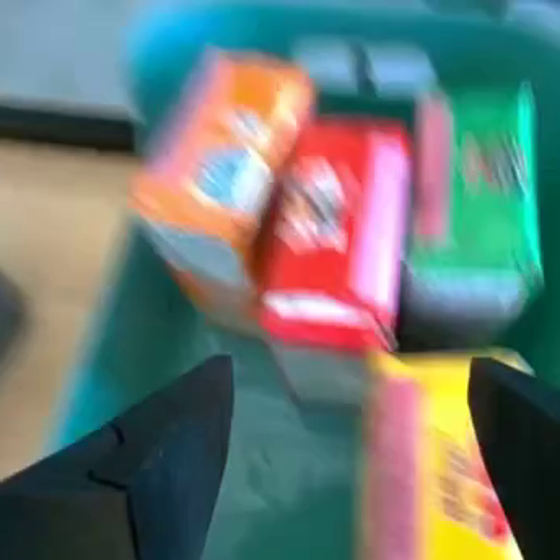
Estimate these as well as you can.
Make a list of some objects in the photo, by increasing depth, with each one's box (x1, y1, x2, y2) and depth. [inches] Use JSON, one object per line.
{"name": "red box", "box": [260, 119, 410, 402], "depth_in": 6.0}
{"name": "green box", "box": [400, 85, 542, 350], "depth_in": 6.0}
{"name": "orange box", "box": [132, 50, 314, 300], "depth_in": 6.7}

